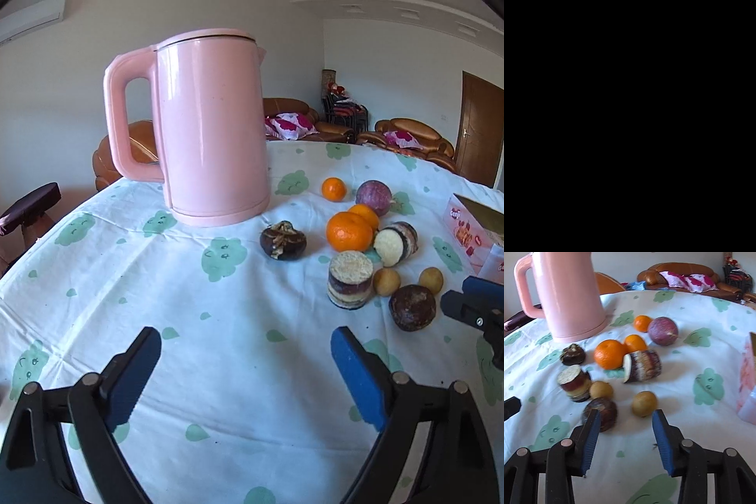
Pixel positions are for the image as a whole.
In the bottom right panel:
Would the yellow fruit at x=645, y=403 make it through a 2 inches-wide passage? Yes.
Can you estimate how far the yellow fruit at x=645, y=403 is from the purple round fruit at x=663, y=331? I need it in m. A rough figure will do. 0.13 meters.
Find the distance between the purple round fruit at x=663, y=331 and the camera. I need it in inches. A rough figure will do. 9 inches.
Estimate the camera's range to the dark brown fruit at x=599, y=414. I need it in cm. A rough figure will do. 12 centimeters.
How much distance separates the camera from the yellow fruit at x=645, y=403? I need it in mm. 151 millimeters.
